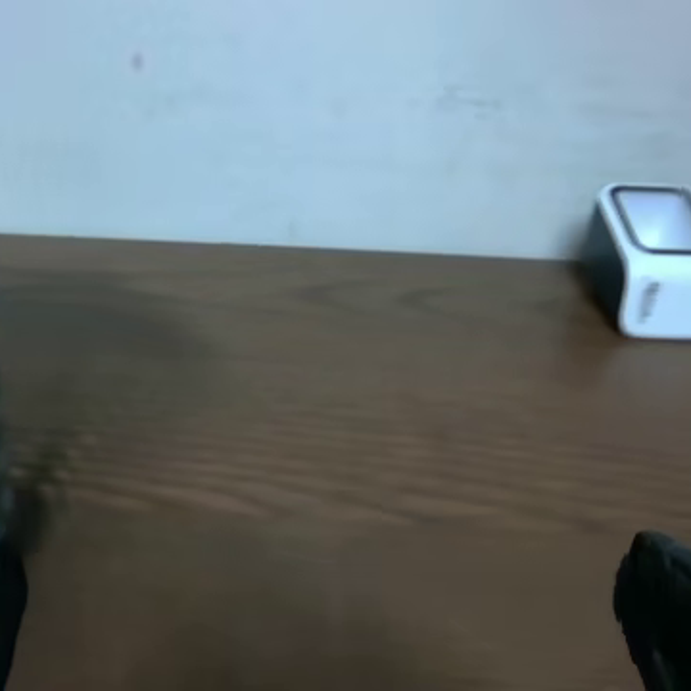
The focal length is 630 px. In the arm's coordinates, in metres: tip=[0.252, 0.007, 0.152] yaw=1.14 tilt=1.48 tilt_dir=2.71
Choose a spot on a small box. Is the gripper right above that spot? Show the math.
Small box: pixel (665, 269)
Spot straight below the gripper: below the picture
Error right in the picture ≈ 0.253 m
Error up in the picture ≈ 0.344 m
Picture right, in the arm's axes = (cos(yaw), sin(yaw)) = (cos(1.14), sin(1.14)) = (0.418, 0.909)
Picture up, in the arm's axes = (-sin(yaw), cos(yaw)) = (-0.909, 0.418)
Move = error right · picture right + error up · picture up = 0.253 · (0.418, 0.909) + 0.344 · (-0.909, 0.418) = (-0.207, 0.374) m
New position = tip + move = (0.252, 0.007) + (-0.207, 0.374) = (0.045, 0.381) m
Distance to move = √((-0.207)² + 0.374²) = 0.427 m
Lined up (within 0.02 m)? 0.427 ≥ 0.02, so no
